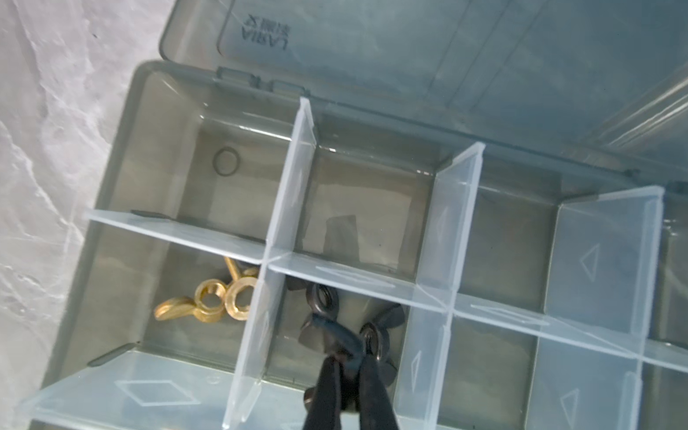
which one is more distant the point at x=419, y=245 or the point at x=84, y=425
It's the point at x=419, y=245.
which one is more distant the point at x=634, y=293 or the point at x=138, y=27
It's the point at x=138, y=27.
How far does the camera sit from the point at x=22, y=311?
The point at x=22, y=311 sits about 6.7 inches away.
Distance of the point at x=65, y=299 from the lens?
6.7 inches.
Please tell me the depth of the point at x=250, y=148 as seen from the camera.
Somewhere near 6.7 inches.
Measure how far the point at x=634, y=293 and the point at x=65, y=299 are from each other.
Straight line: 10.8 inches.
